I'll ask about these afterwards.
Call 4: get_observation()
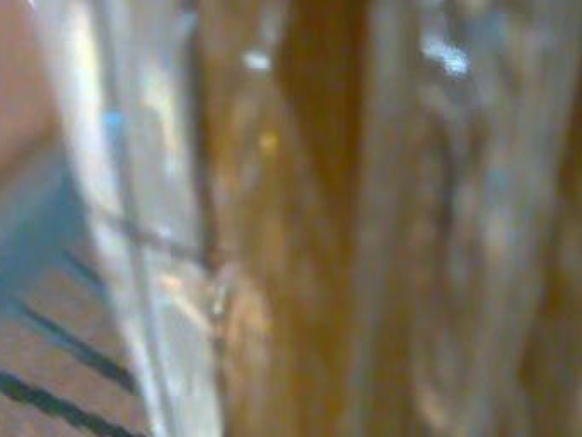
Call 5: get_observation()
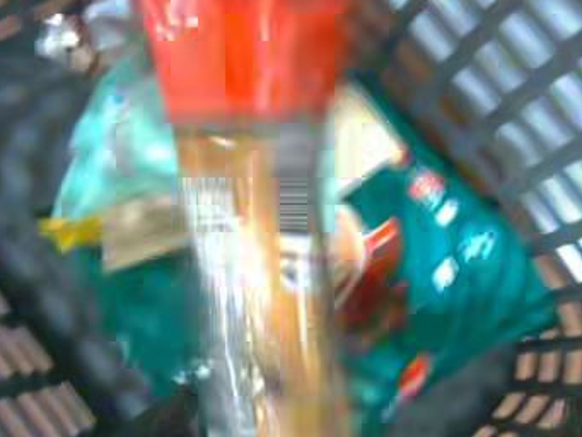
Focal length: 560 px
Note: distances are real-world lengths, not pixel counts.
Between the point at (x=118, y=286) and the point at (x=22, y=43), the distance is 7.0 inches.
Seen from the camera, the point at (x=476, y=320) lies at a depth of 11.8 inches.
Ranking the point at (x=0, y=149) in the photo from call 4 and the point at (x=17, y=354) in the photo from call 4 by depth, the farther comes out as the point at (x=0, y=149) in the photo from call 4.
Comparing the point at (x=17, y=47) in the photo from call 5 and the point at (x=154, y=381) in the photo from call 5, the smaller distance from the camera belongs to the point at (x=154, y=381) in the photo from call 5.
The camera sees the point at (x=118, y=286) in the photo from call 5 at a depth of 11.1 inches.
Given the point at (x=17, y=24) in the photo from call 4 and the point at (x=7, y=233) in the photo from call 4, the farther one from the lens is the point at (x=17, y=24) in the photo from call 4.
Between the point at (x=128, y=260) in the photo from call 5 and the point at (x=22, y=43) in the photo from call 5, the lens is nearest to the point at (x=128, y=260) in the photo from call 5.
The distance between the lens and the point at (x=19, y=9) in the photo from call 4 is 35.3 inches.
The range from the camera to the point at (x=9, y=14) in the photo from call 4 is 35.1 inches.
